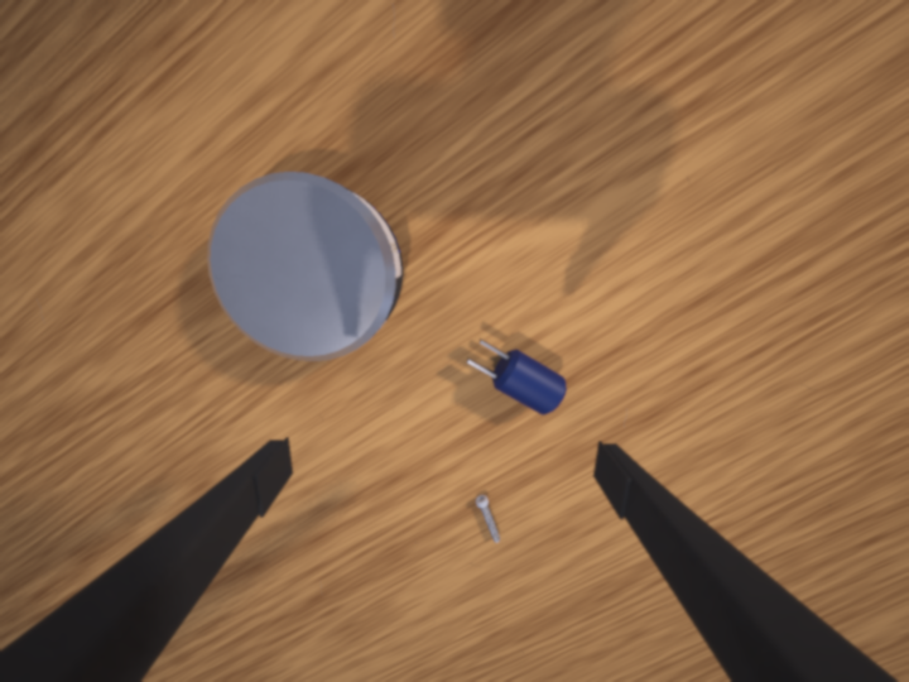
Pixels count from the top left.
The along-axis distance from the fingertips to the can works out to 6 centimetres.
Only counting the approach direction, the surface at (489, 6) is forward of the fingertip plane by 10 centimetres.
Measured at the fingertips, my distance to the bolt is 14 centimetres.
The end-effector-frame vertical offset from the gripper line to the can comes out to 6 centimetres up.
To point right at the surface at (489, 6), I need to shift 2 centimetres right and 17 centimetres up.
